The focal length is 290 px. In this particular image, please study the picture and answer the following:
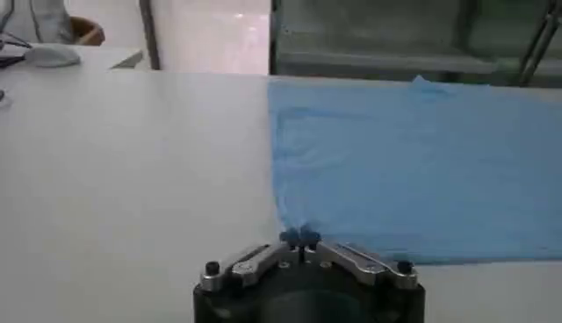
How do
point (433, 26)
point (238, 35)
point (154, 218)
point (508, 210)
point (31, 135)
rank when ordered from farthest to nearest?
point (238, 35)
point (433, 26)
point (31, 135)
point (508, 210)
point (154, 218)

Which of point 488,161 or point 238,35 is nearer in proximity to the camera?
point 488,161

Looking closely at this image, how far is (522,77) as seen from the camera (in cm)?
109.0

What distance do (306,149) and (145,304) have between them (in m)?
0.247

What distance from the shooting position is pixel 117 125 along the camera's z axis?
409 mm

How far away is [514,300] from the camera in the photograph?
0.208 metres

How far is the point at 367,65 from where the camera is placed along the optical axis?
1141 mm

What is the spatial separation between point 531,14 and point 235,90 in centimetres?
162.4

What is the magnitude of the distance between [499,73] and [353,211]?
128.5 centimetres

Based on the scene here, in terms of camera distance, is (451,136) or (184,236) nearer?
(184,236)

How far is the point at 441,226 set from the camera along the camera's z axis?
26.8 cm

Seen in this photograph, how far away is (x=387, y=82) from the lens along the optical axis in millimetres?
641

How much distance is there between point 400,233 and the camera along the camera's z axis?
25.9 centimetres

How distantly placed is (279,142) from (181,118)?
16.3cm

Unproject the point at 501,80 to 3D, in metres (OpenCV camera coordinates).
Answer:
(0.900, -0.347, 1.175)

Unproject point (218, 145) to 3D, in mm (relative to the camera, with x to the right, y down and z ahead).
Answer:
(-83, -26, 376)

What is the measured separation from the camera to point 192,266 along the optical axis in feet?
0.723
